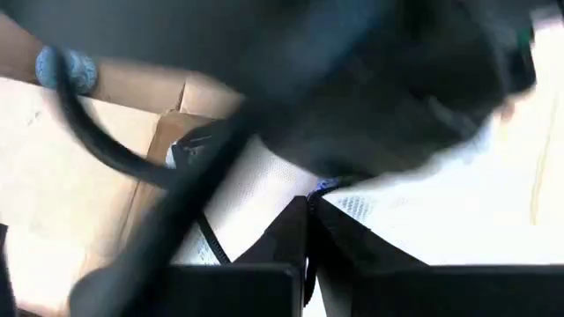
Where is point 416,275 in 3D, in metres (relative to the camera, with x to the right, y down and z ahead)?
(0.018, 0.015, 0.038)

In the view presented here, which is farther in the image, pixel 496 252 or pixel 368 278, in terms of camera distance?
pixel 496 252

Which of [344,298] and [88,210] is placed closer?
[344,298]

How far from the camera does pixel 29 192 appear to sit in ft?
0.854

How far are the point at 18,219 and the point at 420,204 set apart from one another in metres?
0.400

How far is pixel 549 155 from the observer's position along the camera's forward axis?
297 millimetres

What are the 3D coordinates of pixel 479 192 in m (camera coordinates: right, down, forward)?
(0.212, 0.034, 0.306)

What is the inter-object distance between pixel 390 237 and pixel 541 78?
23.3cm

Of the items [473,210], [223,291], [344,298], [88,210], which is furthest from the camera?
[473,210]

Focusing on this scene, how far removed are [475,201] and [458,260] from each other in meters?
0.067

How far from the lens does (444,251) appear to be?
0.309 m

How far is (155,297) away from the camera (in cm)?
3.5

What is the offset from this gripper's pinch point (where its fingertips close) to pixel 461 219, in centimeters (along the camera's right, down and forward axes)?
(18.2, 4.5, 19.8)

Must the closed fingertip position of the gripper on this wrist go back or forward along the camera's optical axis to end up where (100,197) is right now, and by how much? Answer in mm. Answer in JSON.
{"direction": "forward", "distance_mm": 140}

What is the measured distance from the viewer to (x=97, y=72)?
377 millimetres

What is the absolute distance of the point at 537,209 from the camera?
29.7cm

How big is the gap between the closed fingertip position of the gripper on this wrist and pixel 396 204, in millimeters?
241

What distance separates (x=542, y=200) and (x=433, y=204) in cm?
10.9

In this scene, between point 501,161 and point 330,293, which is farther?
point 501,161

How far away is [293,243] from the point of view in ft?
0.221

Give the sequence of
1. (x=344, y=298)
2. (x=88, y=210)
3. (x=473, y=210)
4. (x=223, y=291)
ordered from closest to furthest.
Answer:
(x=223, y=291) < (x=344, y=298) < (x=88, y=210) < (x=473, y=210)

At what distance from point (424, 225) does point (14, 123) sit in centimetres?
42.9

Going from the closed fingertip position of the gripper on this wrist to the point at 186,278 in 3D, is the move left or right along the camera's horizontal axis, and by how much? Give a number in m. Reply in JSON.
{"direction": "left", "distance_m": 0.022}

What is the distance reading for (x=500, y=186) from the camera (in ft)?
0.995

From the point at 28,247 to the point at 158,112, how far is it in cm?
26.7

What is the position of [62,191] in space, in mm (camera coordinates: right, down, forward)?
(-201, 28, 256)

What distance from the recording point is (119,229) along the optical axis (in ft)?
0.807
